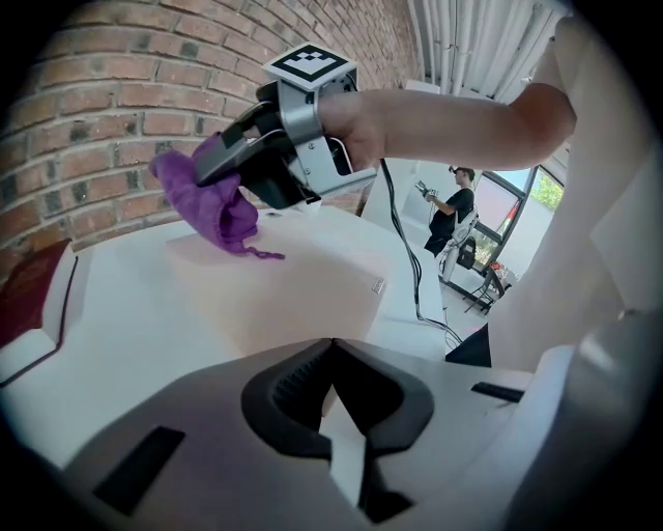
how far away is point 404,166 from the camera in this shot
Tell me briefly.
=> In camera coordinates, point 404,166 has a depth of 109.3 cm.
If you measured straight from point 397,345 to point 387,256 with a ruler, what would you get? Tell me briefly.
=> The real-world distance between point 397,345 and point 387,256 is approximately 32.3 cm.
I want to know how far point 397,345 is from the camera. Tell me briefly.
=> In this image, the depth of point 397,345 is roughly 20.4 cm.
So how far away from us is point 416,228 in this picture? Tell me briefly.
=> In camera coordinates, point 416,228 has a depth of 121.8 cm.
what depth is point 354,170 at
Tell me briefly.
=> From the lens, point 354,170 is about 13.9 cm away.
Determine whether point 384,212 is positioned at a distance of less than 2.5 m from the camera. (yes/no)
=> yes
